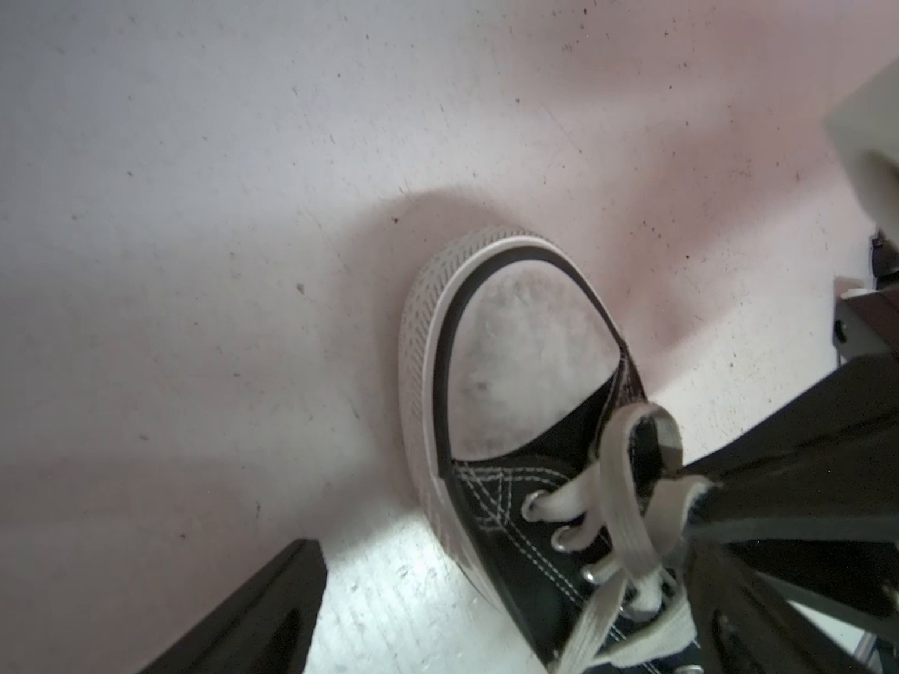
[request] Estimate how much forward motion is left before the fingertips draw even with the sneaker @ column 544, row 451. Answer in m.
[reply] The sneaker @ column 544, row 451: 0.023 m.
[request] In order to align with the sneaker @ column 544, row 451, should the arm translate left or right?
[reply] Right, no doubt.
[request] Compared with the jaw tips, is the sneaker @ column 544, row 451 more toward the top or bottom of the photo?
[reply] The sneaker @ column 544, row 451 is closer to the top edge than the jaw tips.
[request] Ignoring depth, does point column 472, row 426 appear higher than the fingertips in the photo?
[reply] Yes.
